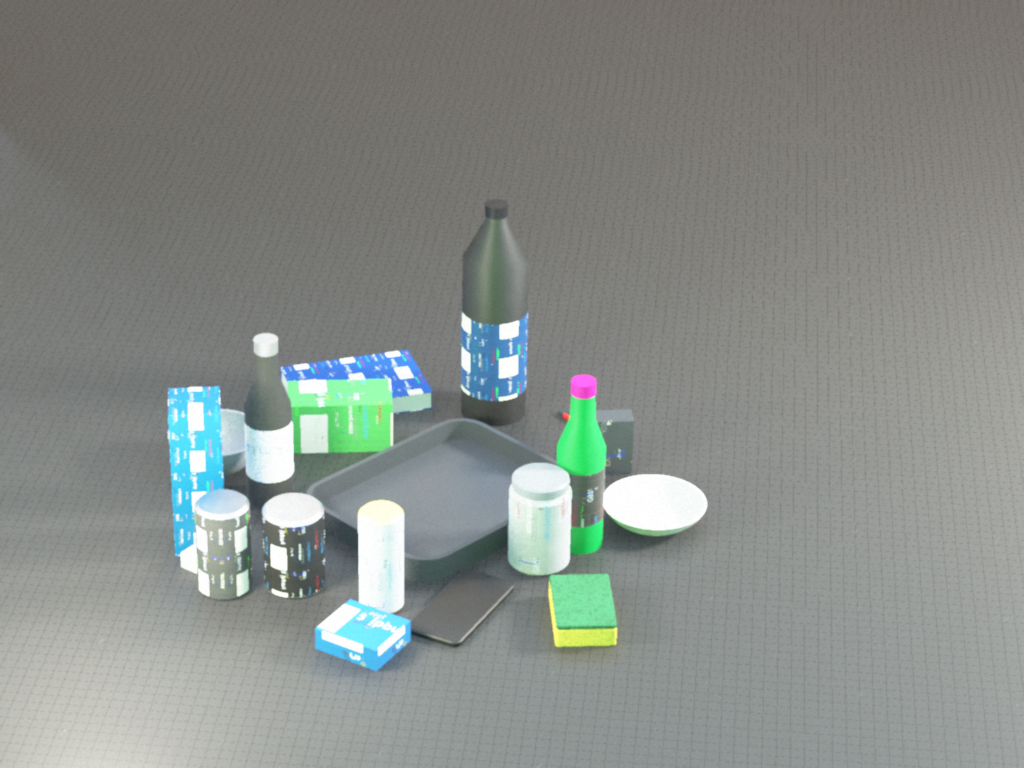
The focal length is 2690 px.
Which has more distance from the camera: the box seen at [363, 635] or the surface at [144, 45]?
The surface at [144, 45].
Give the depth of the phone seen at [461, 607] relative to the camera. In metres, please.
~3.23 meters.
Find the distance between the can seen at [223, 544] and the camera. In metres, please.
~3.21 meters.
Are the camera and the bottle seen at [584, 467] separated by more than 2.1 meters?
Yes.
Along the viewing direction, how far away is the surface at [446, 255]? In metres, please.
~4.08 meters.
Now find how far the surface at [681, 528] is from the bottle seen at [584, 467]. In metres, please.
~0.16 meters.
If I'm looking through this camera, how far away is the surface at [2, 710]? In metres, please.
~3.05 meters.
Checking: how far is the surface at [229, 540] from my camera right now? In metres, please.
~3.21 meters.
